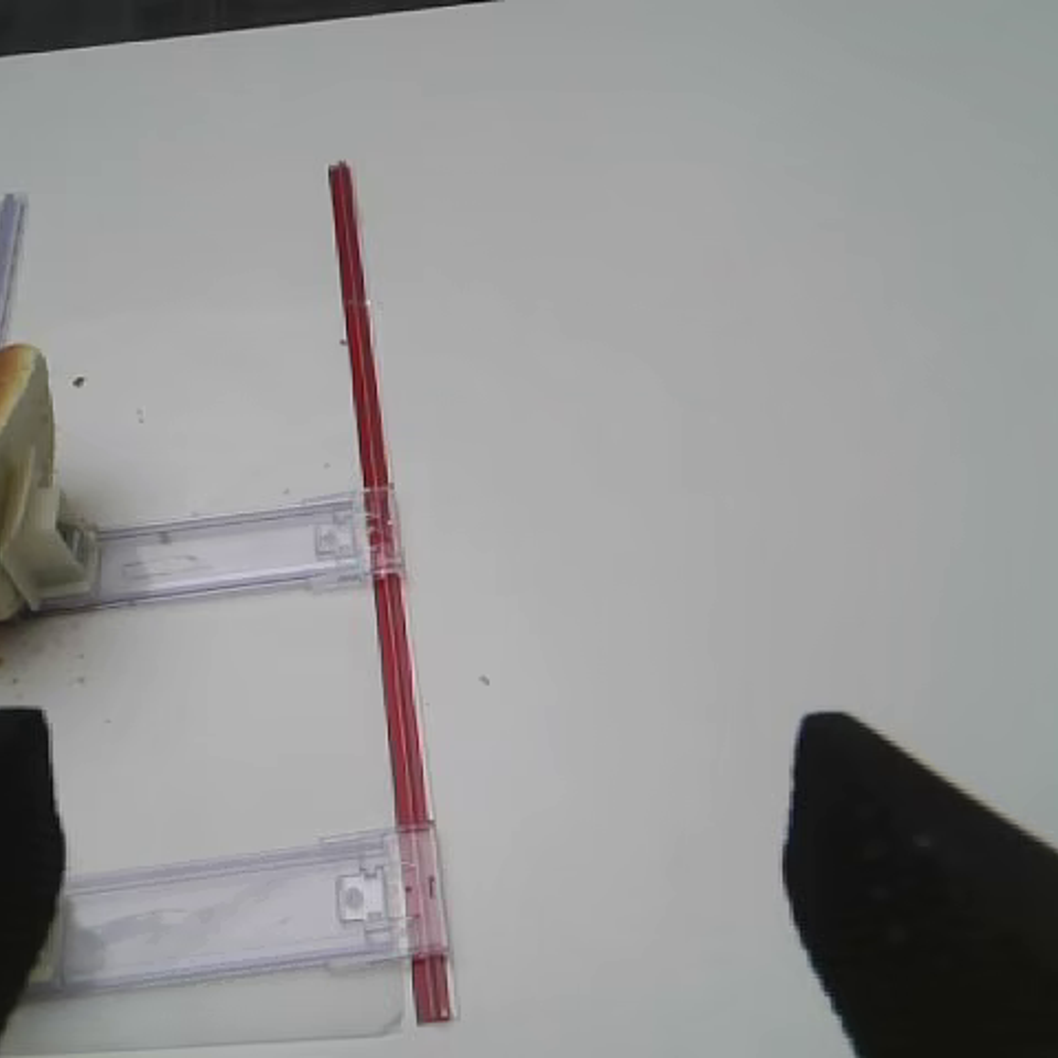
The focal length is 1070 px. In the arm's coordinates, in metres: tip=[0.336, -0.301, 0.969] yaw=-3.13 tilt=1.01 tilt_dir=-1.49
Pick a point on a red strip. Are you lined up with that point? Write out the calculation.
Red strip: at (397, 662)
Where the gripper would land if lowered straight down: below the image
Offset right in the image ≈ -0.031 m
Offset up in the image ≈ 0.129 m
Image right, in the arm's axes = (cos(yaw), sin(yaw)) = (cos(-3.13), sin(-3.13)) = (-1.000, -0.012)
Image up, in the arm's axes = (-sin(yaw), cos(yaw)) = (0.012, -1.000)
Move = offset right · image right + offset up · image up = -0.031 · (-1.000, -0.012) + 0.129 · (0.012, -1.000) = (0.033, -0.129) m
Goal = tip + move = (0.336, -0.301) + (0.033, -0.129) = (0.369, -0.430) m
Distance to move = √(0.033² + (-0.129)²) = 0.133 m
Lined up (within 0.02 m)? 0.133 ≥ 0.02, so no
